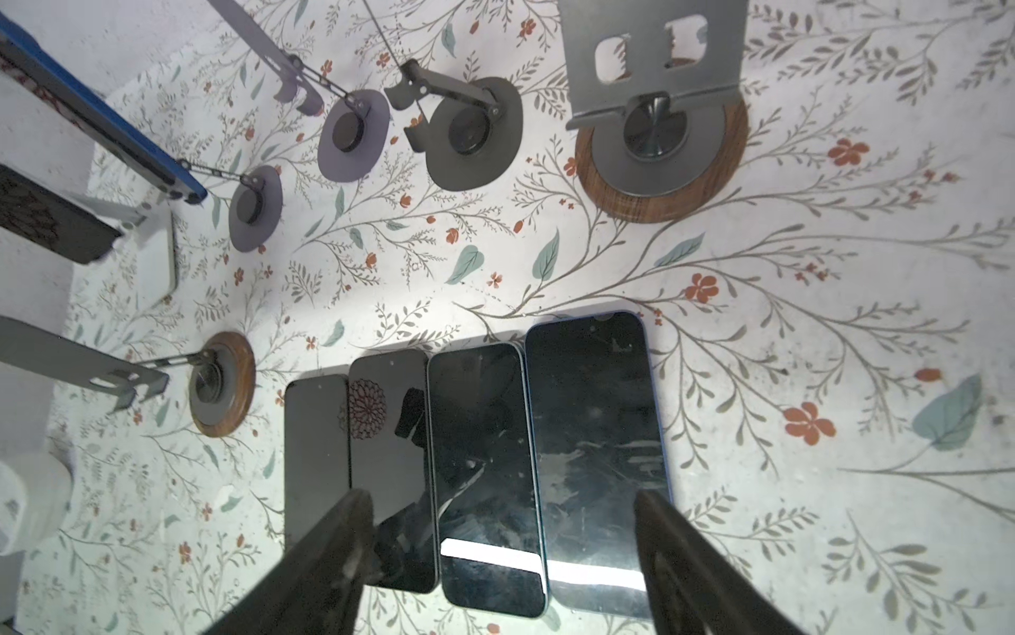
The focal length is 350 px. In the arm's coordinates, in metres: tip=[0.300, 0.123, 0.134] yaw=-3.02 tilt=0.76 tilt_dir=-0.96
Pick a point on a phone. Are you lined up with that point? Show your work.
Phone: pixel (481, 431)
Going straight down, the gripper lands at: (589, 447)
Error right in the image ≈ -0.069 m
Error up in the image ≈ 0.004 m
Image right, in the arm's axes = (cos(yaw), sin(yaw)) = (cos(-3.02), sin(-3.02)) = (-0.993, -0.121)
Image up, in the arm's axes = (-sin(yaw), cos(yaw)) = (0.121, -0.993)
Move = error right × image right + error up × image up = -0.069 × (-0.993, -0.121) + 0.004 × (0.121, -0.993) = (0.069, 0.004) m
Target = tip + move = (0.300, 0.123) + (0.069, 0.004) = (0.369, 0.127) m
Length of the move = √(0.069² + 0.004²) = 0.069 m
Lined up (within 0.02 m)? 0.069 ≥ 0.02, so no
